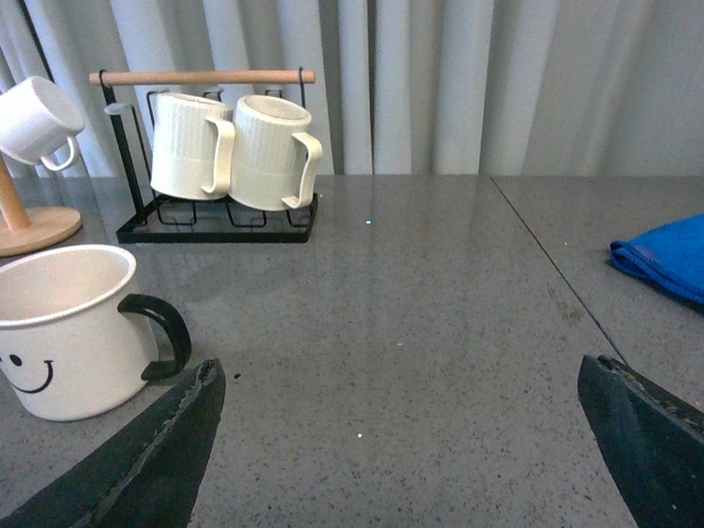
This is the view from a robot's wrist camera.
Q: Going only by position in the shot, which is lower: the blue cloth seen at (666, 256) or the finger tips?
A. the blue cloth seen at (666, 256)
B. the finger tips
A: B
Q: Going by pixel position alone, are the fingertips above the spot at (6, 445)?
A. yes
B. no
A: A
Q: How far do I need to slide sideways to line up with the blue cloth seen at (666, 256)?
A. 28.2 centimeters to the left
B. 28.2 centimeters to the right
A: B
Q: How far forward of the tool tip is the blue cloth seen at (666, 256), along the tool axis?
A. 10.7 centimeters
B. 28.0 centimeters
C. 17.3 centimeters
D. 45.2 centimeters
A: B
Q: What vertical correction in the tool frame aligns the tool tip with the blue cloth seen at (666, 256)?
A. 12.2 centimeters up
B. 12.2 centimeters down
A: B
